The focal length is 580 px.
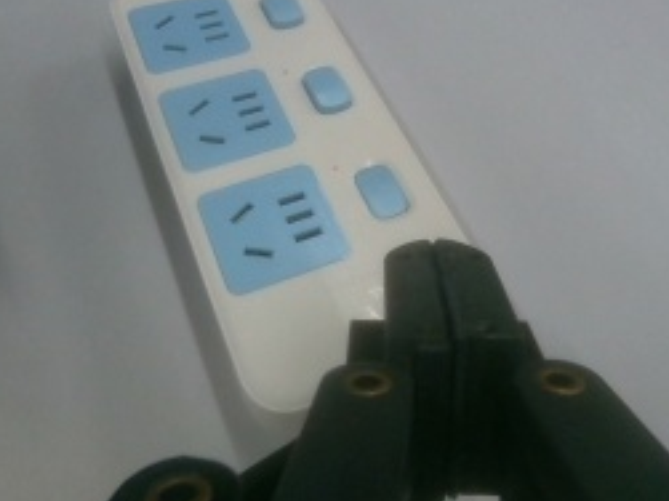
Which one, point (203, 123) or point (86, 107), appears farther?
point (86, 107)

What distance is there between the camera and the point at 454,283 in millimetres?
88

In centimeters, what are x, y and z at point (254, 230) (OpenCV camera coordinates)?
(-2.1, -0.5, 16.0)

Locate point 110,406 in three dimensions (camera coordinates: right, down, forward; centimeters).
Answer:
(-6.2, 4.3, 16.5)

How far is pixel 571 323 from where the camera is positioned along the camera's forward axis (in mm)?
180

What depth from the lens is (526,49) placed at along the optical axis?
243 mm

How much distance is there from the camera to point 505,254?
192 mm

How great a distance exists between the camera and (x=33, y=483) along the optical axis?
0.15m

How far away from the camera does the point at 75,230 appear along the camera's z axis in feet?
0.63

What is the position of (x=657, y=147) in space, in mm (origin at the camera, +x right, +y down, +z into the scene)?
(127, -40, 217)

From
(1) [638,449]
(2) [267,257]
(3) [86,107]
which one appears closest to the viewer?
(1) [638,449]

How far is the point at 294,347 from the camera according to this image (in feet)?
0.47

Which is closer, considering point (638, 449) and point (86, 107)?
point (638, 449)

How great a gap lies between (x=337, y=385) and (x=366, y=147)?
0.12 m

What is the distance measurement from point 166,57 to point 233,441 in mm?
122

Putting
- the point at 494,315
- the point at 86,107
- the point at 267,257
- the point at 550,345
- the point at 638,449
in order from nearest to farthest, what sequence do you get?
the point at 638,449, the point at 494,315, the point at 267,257, the point at 550,345, the point at 86,107

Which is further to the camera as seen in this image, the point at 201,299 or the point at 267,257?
the point at 201,299

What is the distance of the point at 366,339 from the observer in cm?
8.5

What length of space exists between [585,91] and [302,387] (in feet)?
0.57

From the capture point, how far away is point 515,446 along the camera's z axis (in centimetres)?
6.9

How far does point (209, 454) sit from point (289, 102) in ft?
0.35

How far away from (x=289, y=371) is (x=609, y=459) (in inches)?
3.71

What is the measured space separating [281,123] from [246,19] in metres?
0.05
